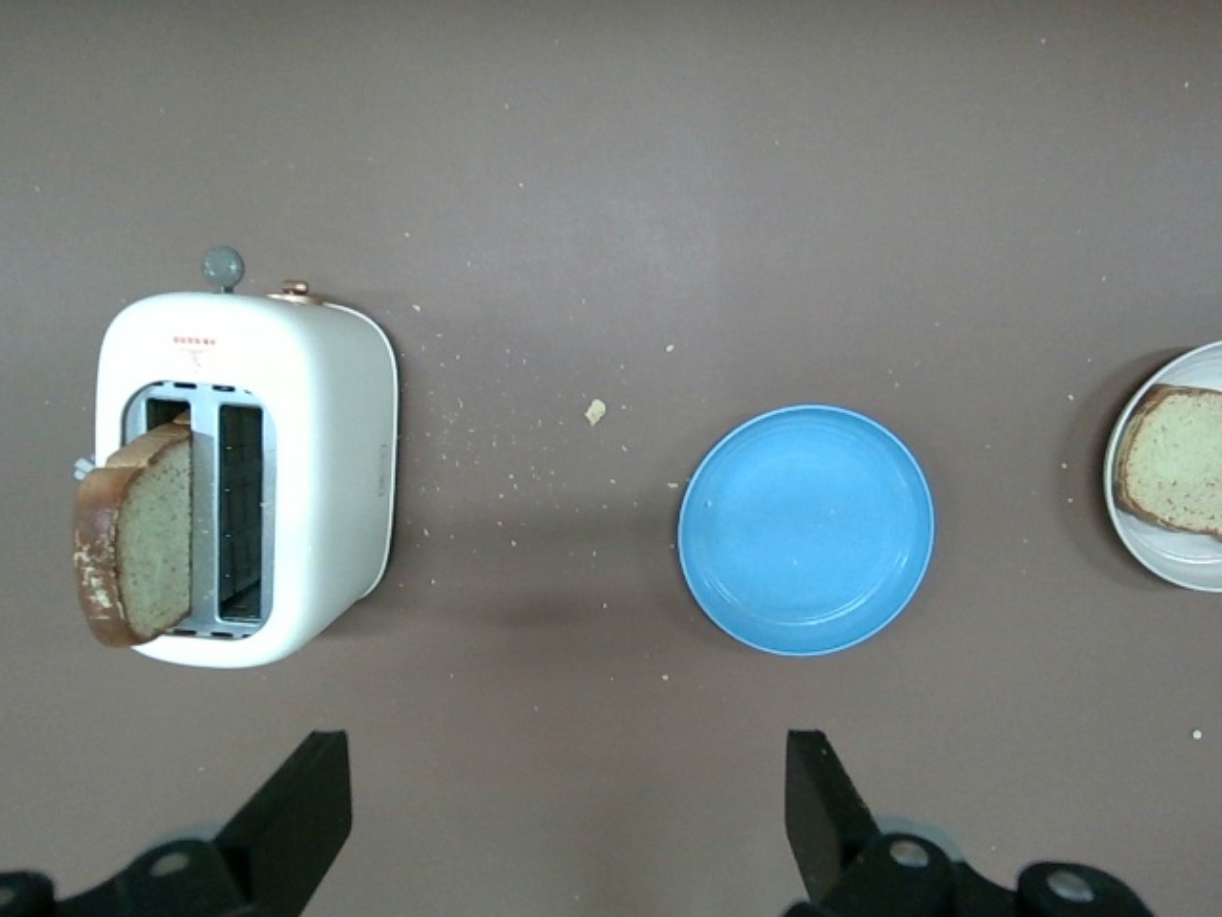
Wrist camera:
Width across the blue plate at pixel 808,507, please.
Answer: It's about 7.7in across.
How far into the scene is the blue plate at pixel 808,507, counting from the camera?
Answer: Close to 23.0in.
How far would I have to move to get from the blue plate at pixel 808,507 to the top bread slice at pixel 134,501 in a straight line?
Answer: Estimated: 17.7in.
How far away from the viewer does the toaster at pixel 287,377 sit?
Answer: Estimated at 16.3in.
